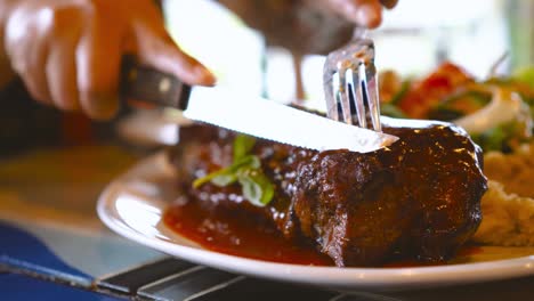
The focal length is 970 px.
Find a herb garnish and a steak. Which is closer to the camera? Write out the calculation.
Herb garnish: pixel (243, 173), depth ≈ 55.6 cm
Steak: pixel (354, 190), depth ≈ 45.5 cm
Compare the depths: 45.5 < 55.6
Answer: steak
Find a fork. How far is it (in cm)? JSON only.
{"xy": [353, 83], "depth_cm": 48.8}
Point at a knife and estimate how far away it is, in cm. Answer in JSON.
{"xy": [245, 113], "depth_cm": 51.5}
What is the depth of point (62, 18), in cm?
61.5
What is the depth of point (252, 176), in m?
0.550
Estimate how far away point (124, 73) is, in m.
0.615
